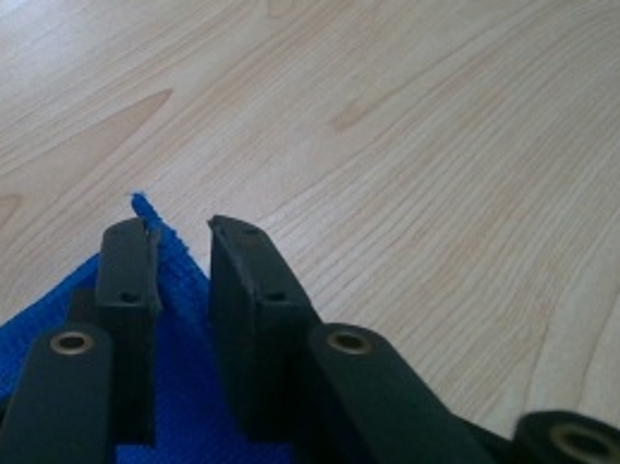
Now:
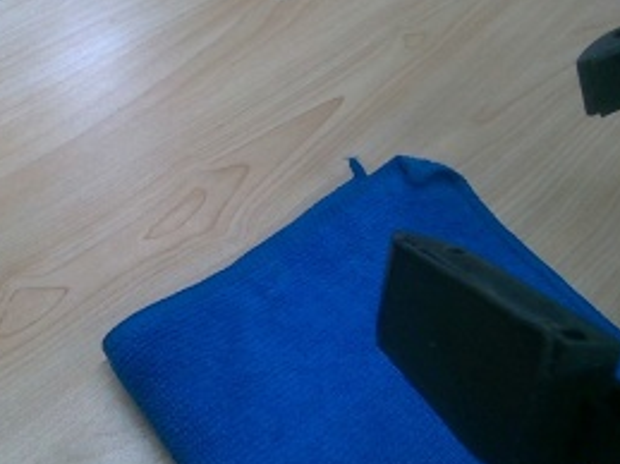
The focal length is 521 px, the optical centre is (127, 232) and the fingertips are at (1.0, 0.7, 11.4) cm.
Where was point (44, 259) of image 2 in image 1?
out of view
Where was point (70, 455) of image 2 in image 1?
out of view
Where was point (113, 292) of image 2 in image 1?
out of view
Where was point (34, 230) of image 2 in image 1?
out of view
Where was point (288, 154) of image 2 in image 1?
[80, 177]
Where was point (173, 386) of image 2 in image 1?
out of view
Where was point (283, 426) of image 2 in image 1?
out of view
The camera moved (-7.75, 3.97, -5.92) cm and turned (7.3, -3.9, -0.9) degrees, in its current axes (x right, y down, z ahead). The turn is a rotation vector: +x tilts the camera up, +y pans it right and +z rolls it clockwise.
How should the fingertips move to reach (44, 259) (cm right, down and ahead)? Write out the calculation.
Same point in image 1: out of view, so can't triangulate
Depth by eye ≈ 20.3 cm
Right of the camera = (x − centre x) × depth / focal length = (44 − 127) × 20.3 / 521 = -3.2 cm
Down from the camera = (y − centre y) × depth / focal length = (259 − 232) × 20.3 / 521 = 1.1 cm
From the fingertips = (right, down, depth) − fingertips = (-3.2, 1.1, 20.3) − (1.0, 0.7, 11.4) = (-4.2, 0.4, 8.9) cm
If I closed now, would that point be between the fingertips? no
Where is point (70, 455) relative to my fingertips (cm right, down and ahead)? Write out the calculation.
Same point in image 1: out of view, so can't triangulate
Depth by eye ≈ 16.1 cm
Right of the camera = (x − centre x) × depth / focal length = (70 − 127) × 16.1 / 521 = -1.8 cm
Down from the camera = (y − centre y) × depth / focal length = (455 − 232) × 16.1 / 521 = 6.9 cm
From the fingertips = (right, down, depth) − fingertips = (-1.8, 6.9, 16.1) − (1.0, 0.7, 11.4) = (-2.8, 6.2, 4.7) cm
If I closed now, would that point be between the fingertips? no
